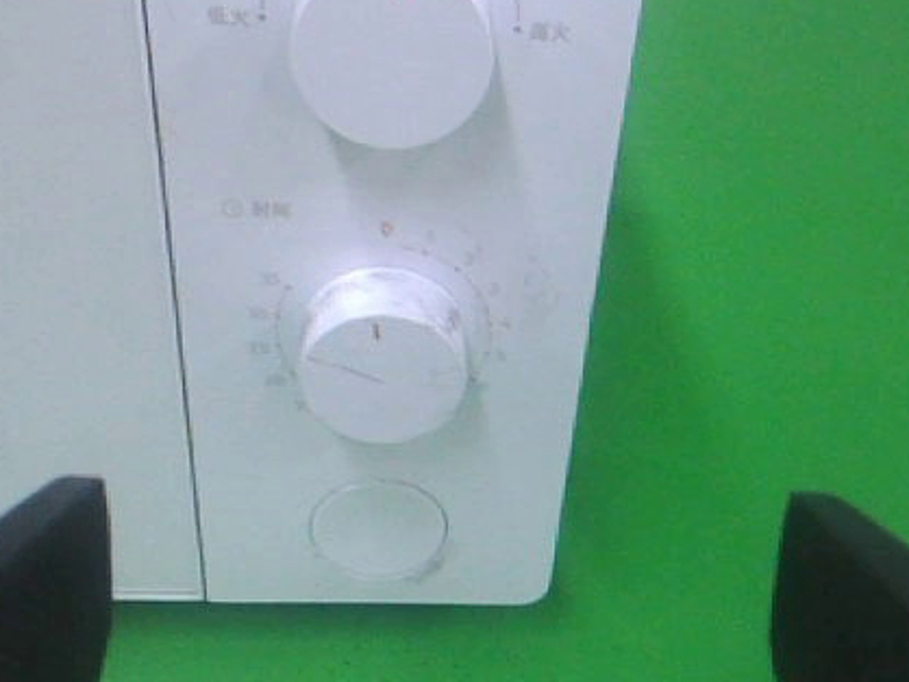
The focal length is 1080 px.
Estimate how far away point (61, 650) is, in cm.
10.3
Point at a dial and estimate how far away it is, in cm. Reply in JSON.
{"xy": [394, 57], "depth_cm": 19.2}
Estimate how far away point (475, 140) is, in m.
0.220
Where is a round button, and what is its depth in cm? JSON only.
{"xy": [379, 528], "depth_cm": 27.9}
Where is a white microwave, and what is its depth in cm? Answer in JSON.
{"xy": [190, 120], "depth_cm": 21.6}
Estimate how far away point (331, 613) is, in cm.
31.2
